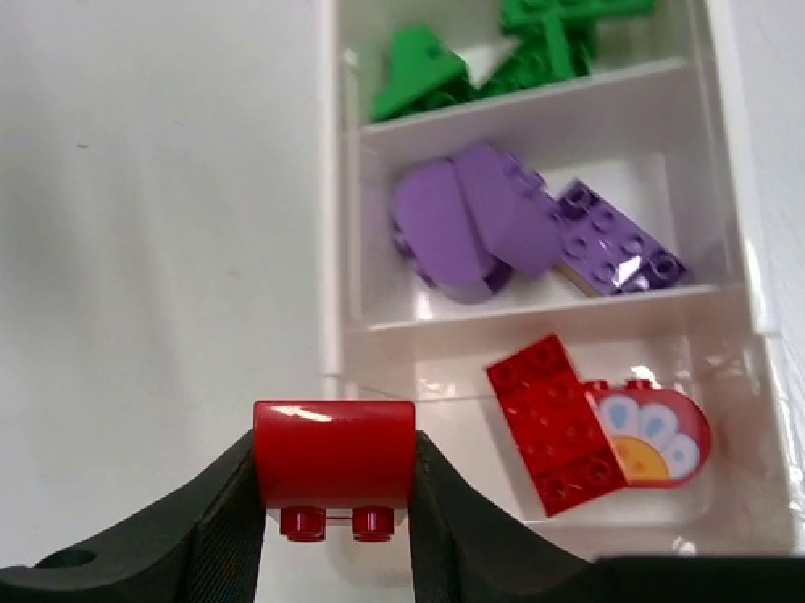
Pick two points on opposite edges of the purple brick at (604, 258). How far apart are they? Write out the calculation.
Physical span ≈ 3.5 cm
Edges: (581, 289), (632, 223)
Span in pixels = √((632 - 581)² + (289 - 223)²) = 83 px
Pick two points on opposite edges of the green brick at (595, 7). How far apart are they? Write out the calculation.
Physical span ≈ 6.3 cm
Edges: (502, 7), (654, 7)
Span in pixels = 654 - 502 = 152 px
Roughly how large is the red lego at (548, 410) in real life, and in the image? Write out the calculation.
Physical span ≈ 6.0 cm
Edges: (523, 352), (588, 500)
Span in pixels = √((588 - 523)² + (500 - 352)²) = 162 px
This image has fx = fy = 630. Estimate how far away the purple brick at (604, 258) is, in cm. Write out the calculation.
Depth = focal length · physical span / span in pixels = 630 · 3.5 / 83 = 26.6 cm
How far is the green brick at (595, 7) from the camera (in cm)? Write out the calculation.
Depth = focal length · physical span / span in pixels = 630 · 6.3 / 152 = 26.1 cm
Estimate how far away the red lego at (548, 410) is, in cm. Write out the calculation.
Depth = focal length · physical span / span in pixels = 630 · 6.0 / 162 = 23.3 cm
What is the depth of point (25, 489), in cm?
38.4
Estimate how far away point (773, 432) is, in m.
0.179
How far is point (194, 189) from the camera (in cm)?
38.1
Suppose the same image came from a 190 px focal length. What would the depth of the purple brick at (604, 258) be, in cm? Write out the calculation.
Depth = focal length · physical span / span in pixels = 190 · 3.5 / 83 = 8.0 cm
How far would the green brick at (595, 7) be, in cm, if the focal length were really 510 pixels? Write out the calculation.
Depth = focal length · physical span / span in pixels = 510 · 6.3 / 152 = 21.1 cm
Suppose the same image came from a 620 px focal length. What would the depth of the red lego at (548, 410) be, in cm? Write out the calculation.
Depth = focal length · physical span / span in pixels = 620 · 6.0 / 162 = 23.0 cm
